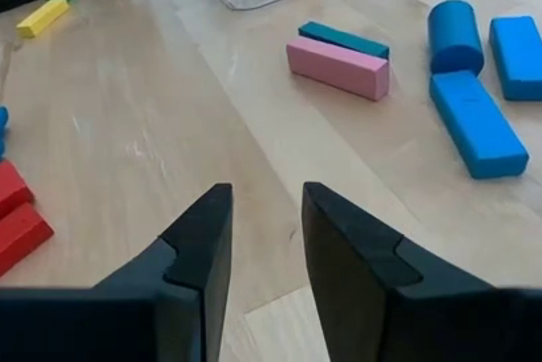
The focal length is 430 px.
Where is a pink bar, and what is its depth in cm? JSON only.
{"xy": [348, 69], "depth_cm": 28.4}
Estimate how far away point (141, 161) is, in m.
0.290
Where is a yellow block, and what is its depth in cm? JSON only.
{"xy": [41, 17], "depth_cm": 51.6}
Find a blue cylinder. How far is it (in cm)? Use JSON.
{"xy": [452, 23], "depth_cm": 28.0}
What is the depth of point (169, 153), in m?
0.289
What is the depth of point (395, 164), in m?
0.238
